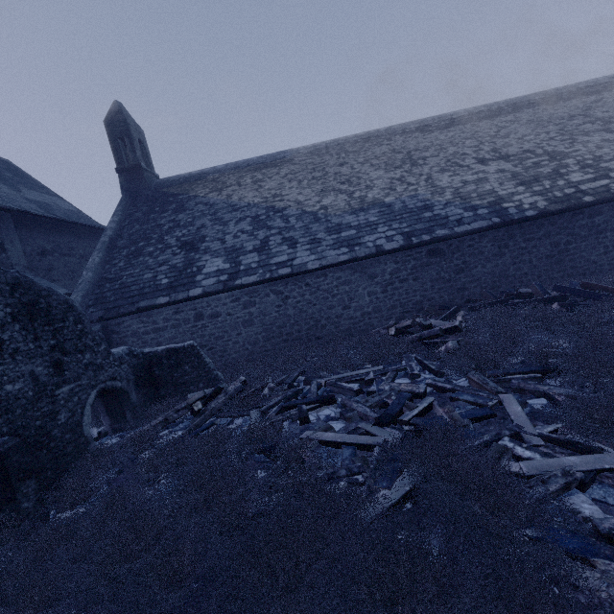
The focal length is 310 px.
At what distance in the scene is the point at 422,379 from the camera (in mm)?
6398

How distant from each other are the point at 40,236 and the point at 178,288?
6.91 m

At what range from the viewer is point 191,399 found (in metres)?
7.20

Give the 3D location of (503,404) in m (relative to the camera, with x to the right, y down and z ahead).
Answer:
(2.96, 1.47, 4.63)

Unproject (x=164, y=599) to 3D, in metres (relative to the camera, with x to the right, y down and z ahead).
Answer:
(-1.27, 2.60, 2.74)

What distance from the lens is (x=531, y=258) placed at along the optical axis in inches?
418

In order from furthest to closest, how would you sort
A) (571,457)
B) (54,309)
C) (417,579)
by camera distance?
1. (54,309)
2. (571,457)
3. (417,579)

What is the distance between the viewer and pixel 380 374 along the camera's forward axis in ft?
22.9

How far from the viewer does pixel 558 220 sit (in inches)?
414

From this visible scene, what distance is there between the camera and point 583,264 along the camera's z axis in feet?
35.1

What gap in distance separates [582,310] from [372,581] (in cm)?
808

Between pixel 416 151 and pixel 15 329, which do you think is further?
pixel 416 151

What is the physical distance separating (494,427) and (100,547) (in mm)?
5099

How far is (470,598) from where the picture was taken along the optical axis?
2.20m

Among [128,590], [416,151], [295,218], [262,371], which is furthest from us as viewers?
[416,151]

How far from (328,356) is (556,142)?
13.8 m

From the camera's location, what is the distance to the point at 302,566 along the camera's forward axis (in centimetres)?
249

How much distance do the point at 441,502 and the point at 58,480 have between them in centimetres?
605

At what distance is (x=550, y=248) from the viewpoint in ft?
34.8

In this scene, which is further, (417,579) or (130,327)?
(130,327)

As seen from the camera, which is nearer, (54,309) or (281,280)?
(54,309)

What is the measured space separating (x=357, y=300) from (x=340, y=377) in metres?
4.02

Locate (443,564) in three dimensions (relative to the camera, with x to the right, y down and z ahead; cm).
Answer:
(101, 191, 228)
